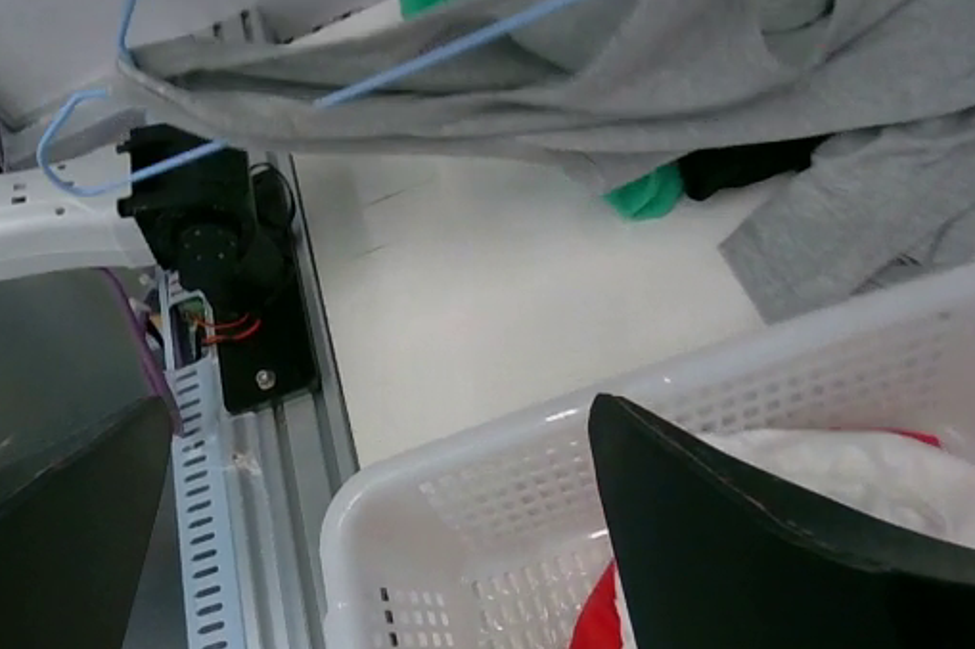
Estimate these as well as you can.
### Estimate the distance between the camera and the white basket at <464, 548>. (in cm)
The scene depth at the white basket at <464, 548> is 40.6 cm.

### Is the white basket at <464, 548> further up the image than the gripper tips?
No.

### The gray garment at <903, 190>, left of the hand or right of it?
The gray garment at <903, 190> is positioned to the gripper's right.

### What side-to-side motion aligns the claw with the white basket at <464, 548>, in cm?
Compared with the fingertips, the white basket at <464, 548> sits off to the side by 4.5 cm to the right.

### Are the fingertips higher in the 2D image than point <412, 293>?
No.

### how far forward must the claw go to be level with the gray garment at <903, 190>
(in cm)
The gripper's remaining advance to be level with the gray garment at <903, 190> is 21.7 cm.

